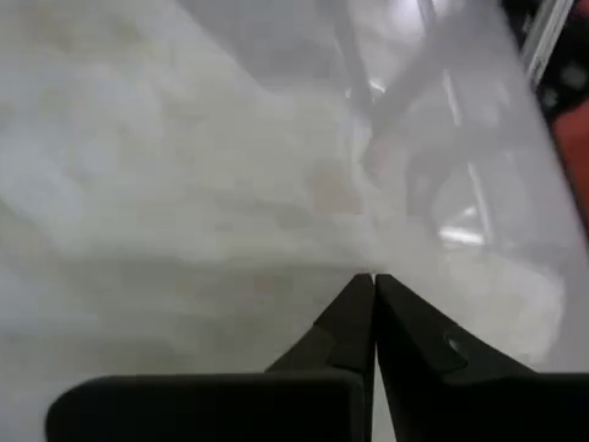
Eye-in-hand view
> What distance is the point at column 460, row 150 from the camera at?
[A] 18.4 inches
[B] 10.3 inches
[B]
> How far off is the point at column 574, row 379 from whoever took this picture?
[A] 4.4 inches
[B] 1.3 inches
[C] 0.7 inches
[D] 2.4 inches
[B]
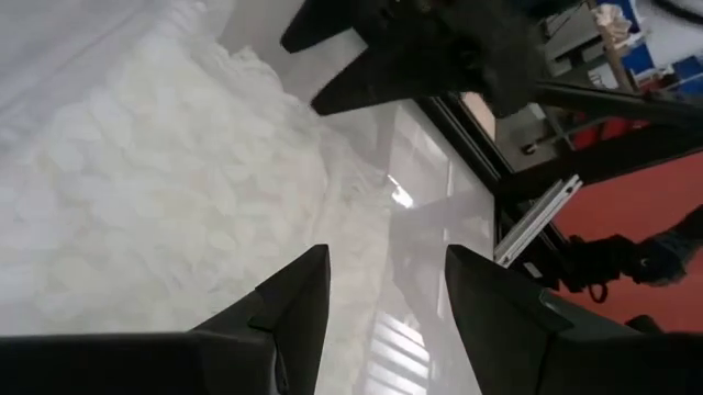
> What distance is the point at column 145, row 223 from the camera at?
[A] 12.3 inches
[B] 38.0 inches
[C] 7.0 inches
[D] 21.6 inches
[C]
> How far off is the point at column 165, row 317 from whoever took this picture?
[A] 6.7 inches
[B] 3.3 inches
[A]
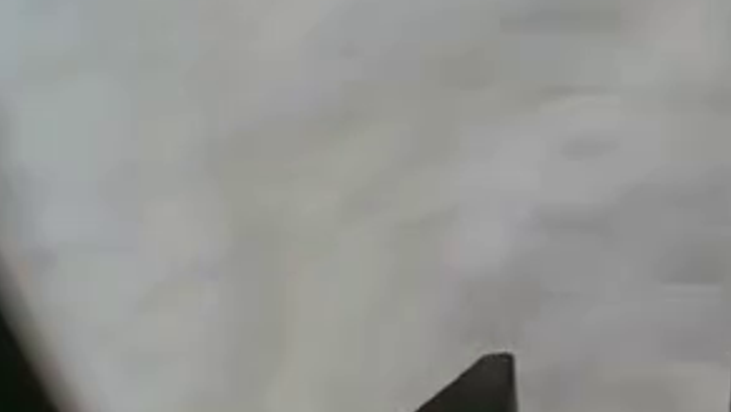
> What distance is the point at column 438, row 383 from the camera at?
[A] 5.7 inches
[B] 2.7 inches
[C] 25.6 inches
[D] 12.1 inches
[A]
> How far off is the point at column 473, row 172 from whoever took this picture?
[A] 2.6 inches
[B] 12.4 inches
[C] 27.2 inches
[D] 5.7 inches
[D]
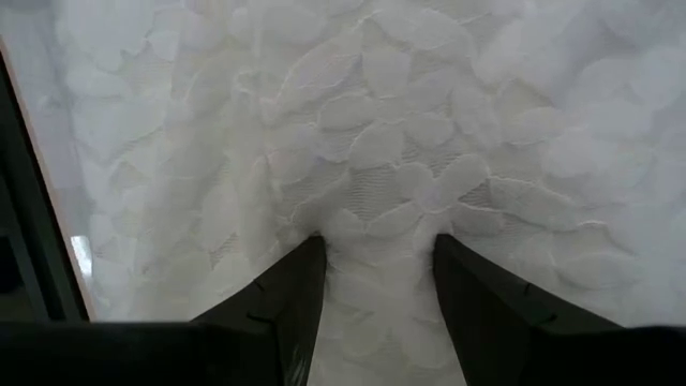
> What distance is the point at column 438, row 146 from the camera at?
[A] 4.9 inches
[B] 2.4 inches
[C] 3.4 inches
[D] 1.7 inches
[C]
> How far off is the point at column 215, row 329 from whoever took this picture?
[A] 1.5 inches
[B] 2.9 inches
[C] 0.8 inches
[A]
